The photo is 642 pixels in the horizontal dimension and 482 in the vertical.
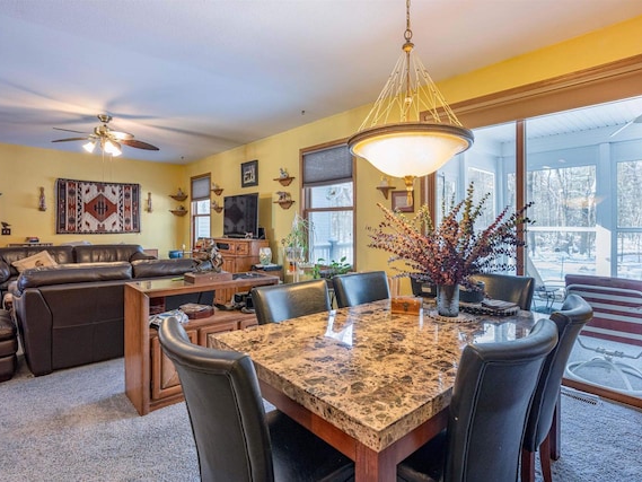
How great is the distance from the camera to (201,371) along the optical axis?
87 centimetres

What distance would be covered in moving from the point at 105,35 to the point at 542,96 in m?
3.54

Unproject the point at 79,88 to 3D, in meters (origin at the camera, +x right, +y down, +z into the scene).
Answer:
(-2.57, -1.63, 3.78)

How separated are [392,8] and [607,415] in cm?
318

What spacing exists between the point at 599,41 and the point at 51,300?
475cm

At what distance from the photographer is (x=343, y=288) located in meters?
2.26

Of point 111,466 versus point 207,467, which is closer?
point 207,467

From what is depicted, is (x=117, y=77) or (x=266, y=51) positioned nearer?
(x=266, y=51)

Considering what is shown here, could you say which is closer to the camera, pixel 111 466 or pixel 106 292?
pixel 111 466

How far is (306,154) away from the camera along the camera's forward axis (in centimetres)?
509

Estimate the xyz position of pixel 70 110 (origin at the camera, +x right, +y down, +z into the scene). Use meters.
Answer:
(-3.17, -1.66, 4.49)

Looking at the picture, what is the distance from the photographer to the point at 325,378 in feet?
3.49

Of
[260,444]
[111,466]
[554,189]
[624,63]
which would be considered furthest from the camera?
[554,189]

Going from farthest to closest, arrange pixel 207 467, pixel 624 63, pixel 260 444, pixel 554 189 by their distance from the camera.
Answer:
pixel 554 189
pixel 624 63
pixel 207 467
pixel 260 444

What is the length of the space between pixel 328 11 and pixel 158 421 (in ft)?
9.83

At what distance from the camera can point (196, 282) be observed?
8.32ft

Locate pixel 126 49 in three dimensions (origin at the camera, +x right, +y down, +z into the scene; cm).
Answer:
(-162, -160, 294)

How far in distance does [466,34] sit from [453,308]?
2.16 metres

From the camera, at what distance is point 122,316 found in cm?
330

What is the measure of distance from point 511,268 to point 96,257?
252 inches

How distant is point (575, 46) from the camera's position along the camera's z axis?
103 inches

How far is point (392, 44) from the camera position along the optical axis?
2776 millimetres

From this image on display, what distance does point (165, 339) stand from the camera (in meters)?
0.99
